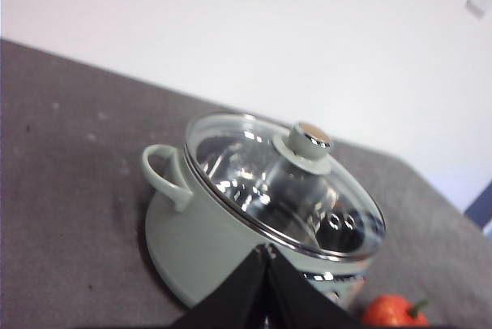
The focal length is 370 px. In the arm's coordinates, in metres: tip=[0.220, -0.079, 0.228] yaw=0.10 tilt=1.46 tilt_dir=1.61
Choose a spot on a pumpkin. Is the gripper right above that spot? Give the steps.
Pumpkin: at (393, 309)
Where the gripper would land: below the image
Error right in the image ≈ 0.253 m
Error up in the image ≈ 0.219 m
Image right, in the arm's axes = (cos(yaw), sin(yaw)) = (cos(0.10), sin(0.10)) = (0.995, 0.100)
Image up, in the arm's axes = (-sin(yaw), cos(yaw)) = (-0.100, 0.995)
Move = error right × image right + error up × image up = 0.253 × (0.995, 0.100) + 0.219 × (-0.100, 0.995) = (0.230, 0.243) m
Target = tip + move = (0.220, -0.079) + (0.230, 0.243) = (0.450, 0.164) m
Length of the move = √(0.230² + 0.243²) = 0.335 m
Lined up (within 0.02 m)? 0.335 ≥ 0.02, so no
